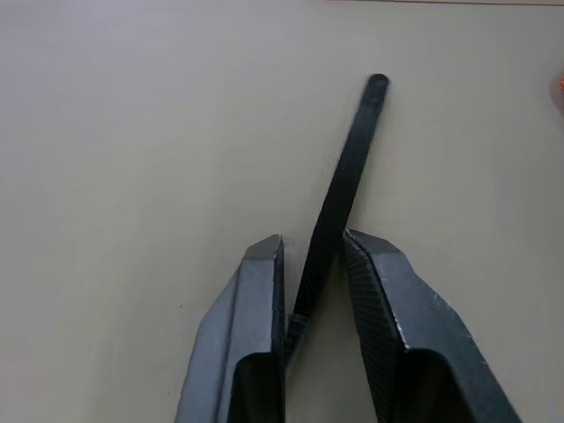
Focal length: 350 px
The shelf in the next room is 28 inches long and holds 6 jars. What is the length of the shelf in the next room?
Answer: 28 inches
Along the viewing direction, how far away is the spot at pixel (x=340, y=194)? I need it in centimeters.
Answer: 11.8
Find the distance between the surface at (x=365, y=278) and the camera. I need it in centimeters.
Answer: 7.5
Say whether the surface at (x=220, y=241) sits closer to the lens than the surface at (x=267, y=129) does. Yes or no?
Answer: yes
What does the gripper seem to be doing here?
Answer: It seems to be picking up or putting down a thin, dark, stick-like object on a pale surface.
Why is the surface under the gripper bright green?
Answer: It isn't green; it's a pale greyish white.
How far is the surface at (x=139, y=302) from me, looking through this camera? I need it in centimeters.
Answer: 10.7
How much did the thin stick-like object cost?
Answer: Can't tell from the photo.
